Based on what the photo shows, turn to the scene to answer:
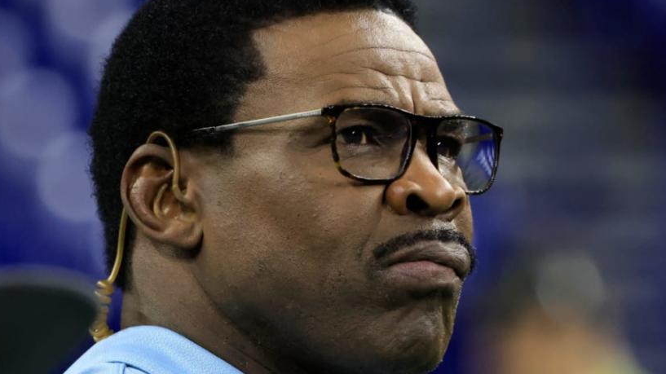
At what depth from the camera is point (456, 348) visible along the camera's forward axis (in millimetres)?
9838

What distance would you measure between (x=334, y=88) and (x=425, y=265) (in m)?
0.35

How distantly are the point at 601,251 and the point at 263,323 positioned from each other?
915cm

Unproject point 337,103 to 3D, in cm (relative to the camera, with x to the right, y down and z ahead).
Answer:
(1, -14, 414)

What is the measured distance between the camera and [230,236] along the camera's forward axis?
161 inches

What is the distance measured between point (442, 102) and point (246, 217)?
56cm

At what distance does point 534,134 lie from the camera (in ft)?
45.7

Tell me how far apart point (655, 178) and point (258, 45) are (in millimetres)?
9652

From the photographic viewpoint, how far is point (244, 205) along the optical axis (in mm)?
4081

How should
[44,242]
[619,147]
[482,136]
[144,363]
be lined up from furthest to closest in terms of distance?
1. [619,147]
2. [44,242]
3. [482,136]
4. [144,363]

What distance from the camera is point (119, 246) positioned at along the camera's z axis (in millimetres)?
4436

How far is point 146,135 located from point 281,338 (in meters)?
0.51

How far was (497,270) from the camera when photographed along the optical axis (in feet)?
34.6

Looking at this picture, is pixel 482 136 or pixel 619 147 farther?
pixel 619 147

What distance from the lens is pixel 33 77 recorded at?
38.1 ft

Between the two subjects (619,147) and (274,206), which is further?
(619,147)

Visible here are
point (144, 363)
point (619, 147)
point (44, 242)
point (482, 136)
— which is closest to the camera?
point (144, 363)

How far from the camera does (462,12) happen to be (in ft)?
47.6

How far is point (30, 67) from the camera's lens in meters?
11.8

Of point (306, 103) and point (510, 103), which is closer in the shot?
point (306, 103)

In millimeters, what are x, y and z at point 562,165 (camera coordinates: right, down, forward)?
(1276, -122, 13608)

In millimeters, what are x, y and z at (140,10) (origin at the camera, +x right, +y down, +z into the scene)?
(-366, -337, 4663)

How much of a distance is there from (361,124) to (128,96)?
0.50 m
